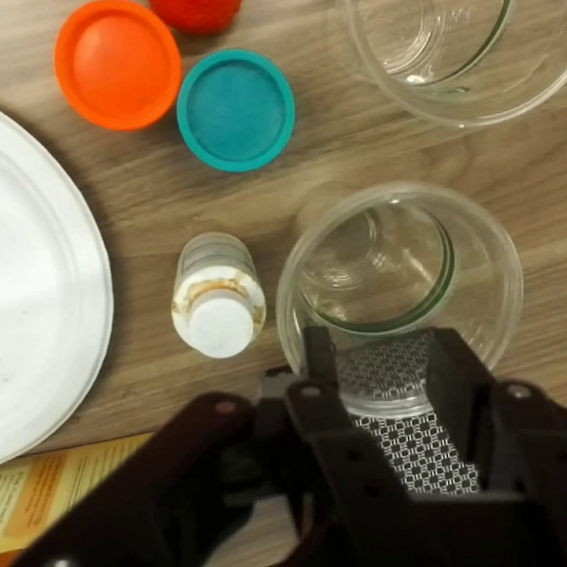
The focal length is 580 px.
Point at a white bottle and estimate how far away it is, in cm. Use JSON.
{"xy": [216, 308], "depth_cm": 23.3}
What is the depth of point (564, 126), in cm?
32.3
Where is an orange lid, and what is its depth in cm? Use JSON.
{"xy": [115, 48], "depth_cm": 23.7}
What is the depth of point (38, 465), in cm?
33.3
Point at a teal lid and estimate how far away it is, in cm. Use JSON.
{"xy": [234, 99], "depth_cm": 25.0}
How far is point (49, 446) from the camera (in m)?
0.35
